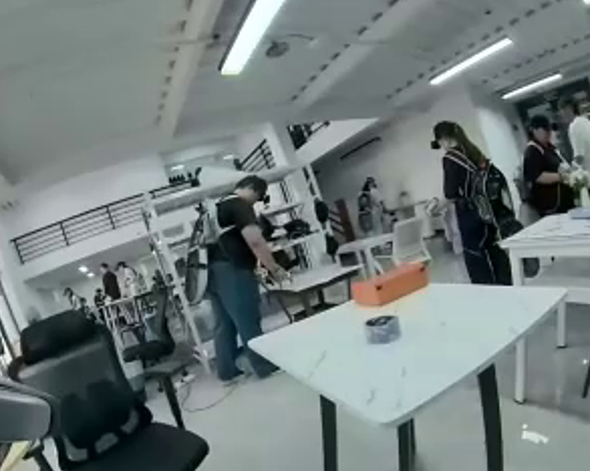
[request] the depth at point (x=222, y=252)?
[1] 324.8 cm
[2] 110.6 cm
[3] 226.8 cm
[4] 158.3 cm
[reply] [3]
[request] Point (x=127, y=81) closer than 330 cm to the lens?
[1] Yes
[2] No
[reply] [1]
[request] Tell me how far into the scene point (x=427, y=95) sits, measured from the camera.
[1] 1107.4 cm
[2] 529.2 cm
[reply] [2]
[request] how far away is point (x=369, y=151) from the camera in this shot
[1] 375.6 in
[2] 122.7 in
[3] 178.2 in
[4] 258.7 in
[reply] [4]
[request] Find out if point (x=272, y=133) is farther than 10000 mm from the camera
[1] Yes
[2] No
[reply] [2]
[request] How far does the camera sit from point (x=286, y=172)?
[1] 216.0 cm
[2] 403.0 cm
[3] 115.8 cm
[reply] [2]
